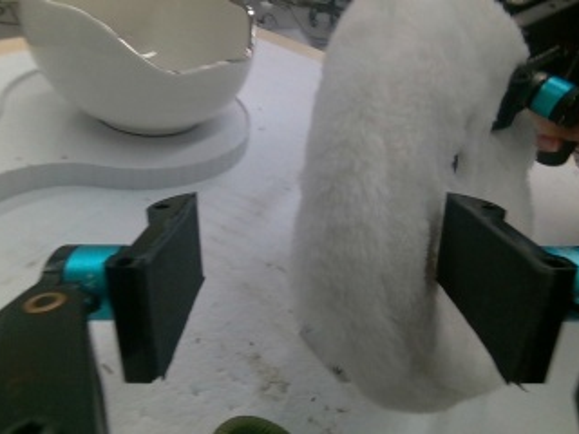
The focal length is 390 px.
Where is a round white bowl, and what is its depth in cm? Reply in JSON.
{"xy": [111, 49], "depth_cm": 19.5}
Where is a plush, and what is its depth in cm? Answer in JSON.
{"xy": [380, 315], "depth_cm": 11.1}
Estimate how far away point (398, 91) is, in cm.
11.3
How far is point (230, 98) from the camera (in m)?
0.26
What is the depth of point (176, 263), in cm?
9.0
